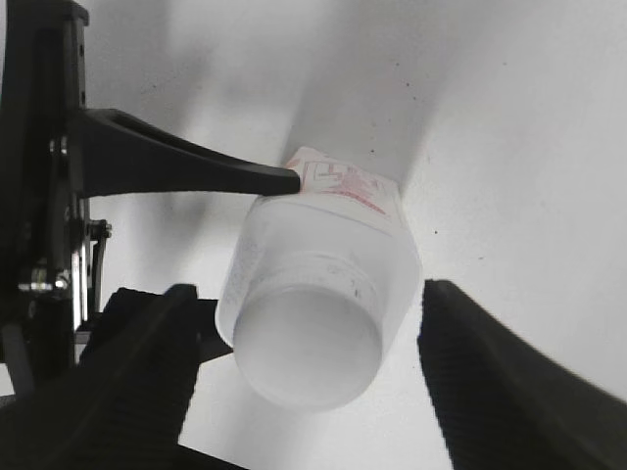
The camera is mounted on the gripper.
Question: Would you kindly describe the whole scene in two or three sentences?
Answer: Black gripper parts reach in from the left and the bottom right of the view. Between them is a white, rounded object with red markings near its far end. The surface behind it is pale and mostly plain, with soft shadows across it.

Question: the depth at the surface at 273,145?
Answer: approximately 23.3 cm

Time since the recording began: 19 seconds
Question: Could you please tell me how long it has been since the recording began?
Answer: It has been 19 seconds since the recording began.

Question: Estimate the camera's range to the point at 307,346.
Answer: approximately 11.7 cm

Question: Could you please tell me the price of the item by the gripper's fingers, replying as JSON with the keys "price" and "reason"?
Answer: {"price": null, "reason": "The price can't be told from the photo."}

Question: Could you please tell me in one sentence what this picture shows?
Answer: A white object with a rounded end and some red markings is between the black fingers of a gripper, over a pale surface.

